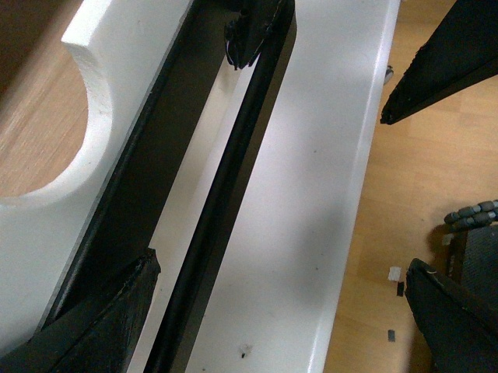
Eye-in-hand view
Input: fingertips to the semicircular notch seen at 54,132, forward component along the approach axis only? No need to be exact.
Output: 4in
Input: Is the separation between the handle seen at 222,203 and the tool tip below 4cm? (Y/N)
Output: Y
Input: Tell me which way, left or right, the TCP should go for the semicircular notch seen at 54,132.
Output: left
